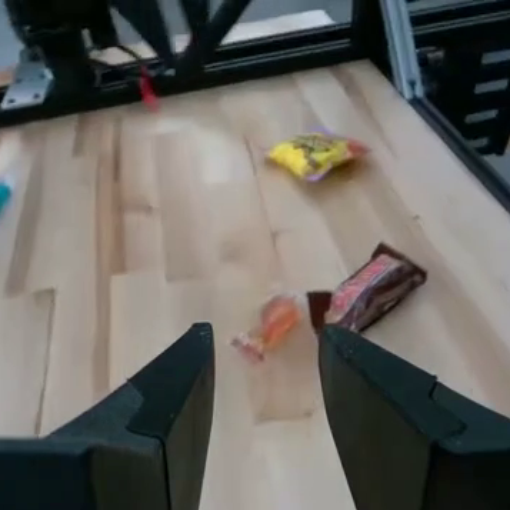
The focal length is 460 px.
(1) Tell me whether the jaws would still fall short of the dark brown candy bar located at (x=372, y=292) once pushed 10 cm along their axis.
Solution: yes
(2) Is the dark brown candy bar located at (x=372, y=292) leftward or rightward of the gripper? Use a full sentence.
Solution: The lateral correction needed for the dark brown candy bar located at (x=372, y=292) is to the right.
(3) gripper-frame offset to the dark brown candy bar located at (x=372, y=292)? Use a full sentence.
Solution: In gripper coordinates, the offset from the fingertips to the dark brown candy bar located at (x=372, y=292) is 8.3 cm right, 6.4 cm down and 17.6 cm forward.
